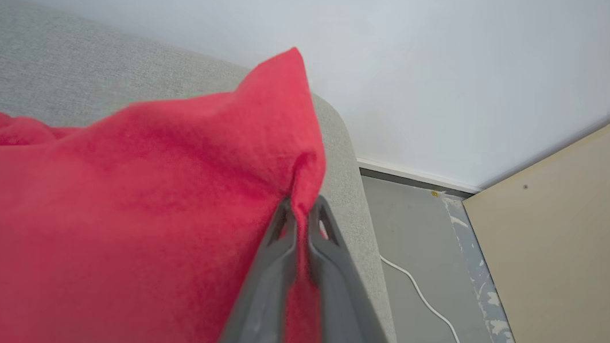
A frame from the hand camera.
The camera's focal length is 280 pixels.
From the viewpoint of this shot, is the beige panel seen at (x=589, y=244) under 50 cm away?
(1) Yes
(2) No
2
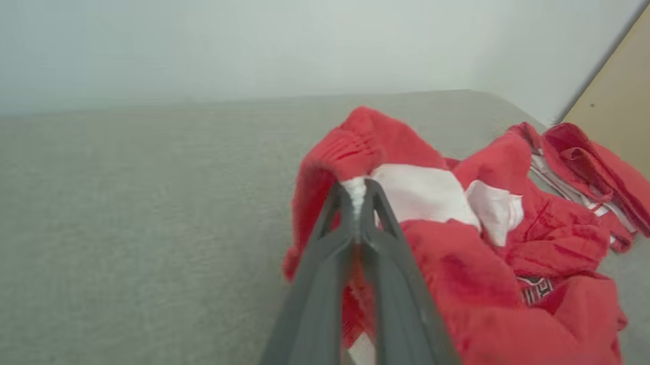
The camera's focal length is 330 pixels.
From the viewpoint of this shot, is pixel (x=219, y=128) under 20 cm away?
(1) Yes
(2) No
2
